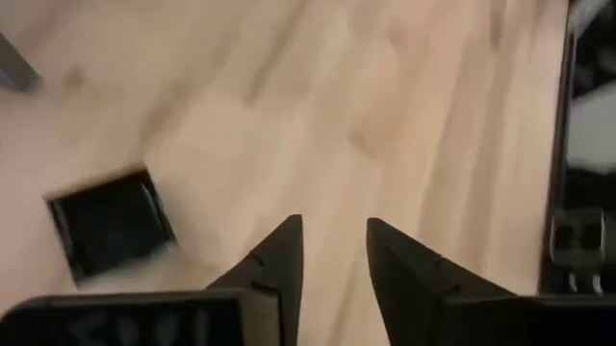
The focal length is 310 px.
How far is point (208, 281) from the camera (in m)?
0.247
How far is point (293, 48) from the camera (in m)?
0.337
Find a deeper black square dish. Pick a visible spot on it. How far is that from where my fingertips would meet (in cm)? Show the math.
Where the fingertips would meet: pixel (339, 230), depth ~ 11.0 cm
Deeper black square dish: pixel (112, 224), depth ~ 22.6 cm
Forward = object depth - fingertip depth = 22.6 - 11.0 = 11.6 cm
Right of the fingertips ~ -15.5 cm
Down from the fingertips ~ 1.7 cm
Total distance = sqrt(forward**2 + right**2 + down**2) = sqrt(11.6**2 + (-15.5)**2 + 1.7**2) = 19.4 cm
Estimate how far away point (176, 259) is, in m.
0.243
